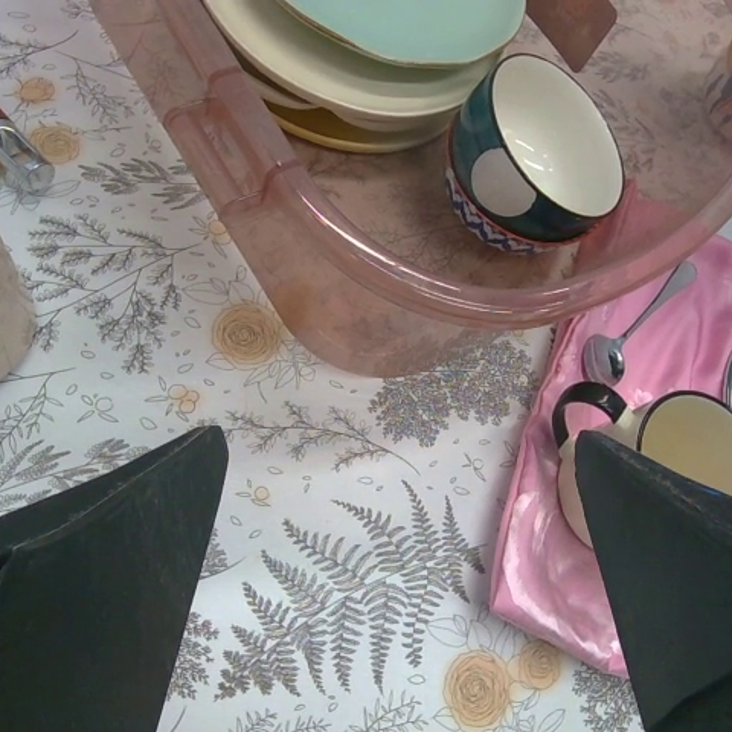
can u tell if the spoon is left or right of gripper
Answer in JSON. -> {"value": "right"}
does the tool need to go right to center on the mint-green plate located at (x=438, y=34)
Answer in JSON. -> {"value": true}
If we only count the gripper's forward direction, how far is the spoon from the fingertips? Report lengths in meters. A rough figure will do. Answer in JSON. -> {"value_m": 0.18}
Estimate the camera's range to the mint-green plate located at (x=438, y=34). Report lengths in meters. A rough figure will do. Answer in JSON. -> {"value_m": 0.37}
